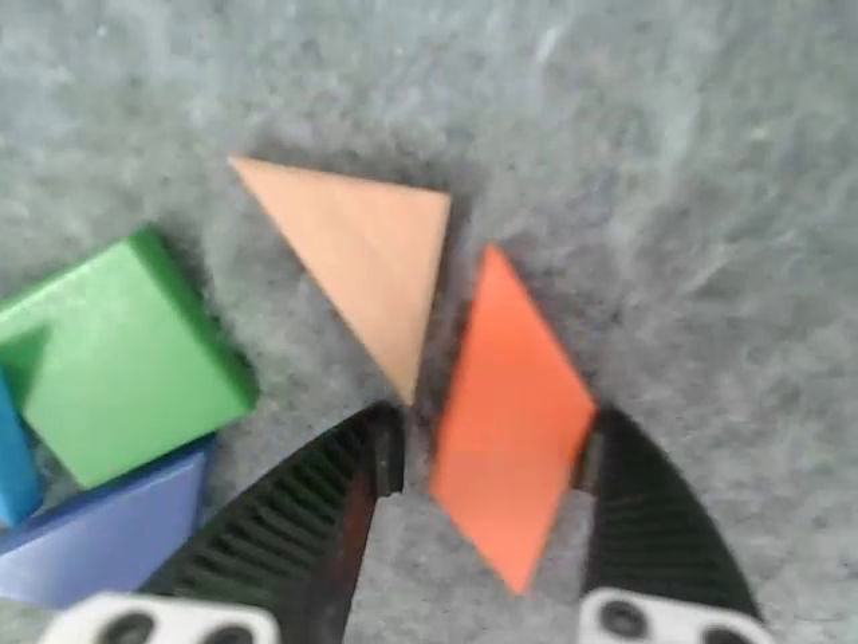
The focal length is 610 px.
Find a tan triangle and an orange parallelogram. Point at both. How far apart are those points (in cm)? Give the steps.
Tan triangle: at (363, 242), depth ≈ 9.3 cm
Orange parallelogram: at (511, 404), depth ≈ 10.7 cm
Difference in the image plane ≈ 3.7 cm
Depth difference = 10.7 − 9.3 = 1.4 cm
Distance = √(difference in the image plane² + depth difference²) = √(3.7² + 1.4²) = 4.0 cm
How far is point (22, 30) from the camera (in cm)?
8.7
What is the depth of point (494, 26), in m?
0.086
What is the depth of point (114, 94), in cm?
9.1
